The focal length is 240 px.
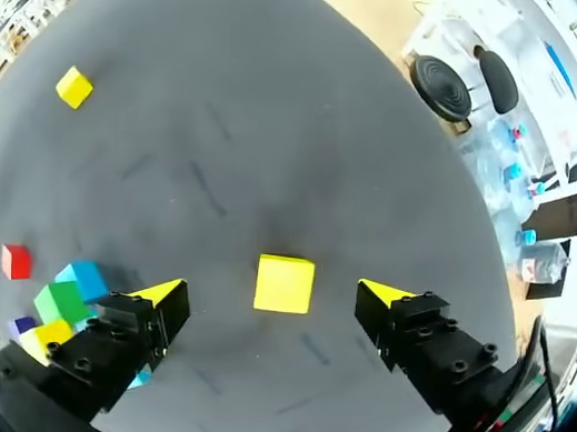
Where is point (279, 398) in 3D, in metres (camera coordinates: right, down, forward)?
(-0.005, 0.147, 0.147)

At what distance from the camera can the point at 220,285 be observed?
153mm

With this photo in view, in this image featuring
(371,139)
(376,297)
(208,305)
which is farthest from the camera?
(371,139)

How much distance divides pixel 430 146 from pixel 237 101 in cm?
17.5

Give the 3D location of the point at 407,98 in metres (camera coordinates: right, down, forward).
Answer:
(0.116, -0.111, 0.184)

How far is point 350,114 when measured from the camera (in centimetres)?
17.6

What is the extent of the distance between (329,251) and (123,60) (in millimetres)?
279

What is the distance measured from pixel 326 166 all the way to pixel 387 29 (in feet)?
5.474

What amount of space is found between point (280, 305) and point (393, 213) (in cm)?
10.9

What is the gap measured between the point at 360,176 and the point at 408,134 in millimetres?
66

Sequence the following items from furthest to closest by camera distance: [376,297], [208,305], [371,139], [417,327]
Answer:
[371,139], [208,305], [376,297], [417,327]

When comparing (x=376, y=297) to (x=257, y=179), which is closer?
(x=376, y=297)

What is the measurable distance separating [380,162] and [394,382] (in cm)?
19.6

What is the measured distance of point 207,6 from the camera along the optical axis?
0.584ft

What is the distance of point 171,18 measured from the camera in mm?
173

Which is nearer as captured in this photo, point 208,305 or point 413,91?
point 208,305

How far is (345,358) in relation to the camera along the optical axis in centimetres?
15.5

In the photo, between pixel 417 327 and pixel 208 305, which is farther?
pixel 208 305

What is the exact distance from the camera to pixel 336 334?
15.7 centimetres

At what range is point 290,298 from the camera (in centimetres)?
12.8

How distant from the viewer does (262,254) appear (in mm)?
151

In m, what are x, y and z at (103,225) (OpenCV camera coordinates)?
(-0.149, 0.011, 0.147)

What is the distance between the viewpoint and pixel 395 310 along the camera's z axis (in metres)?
0.073
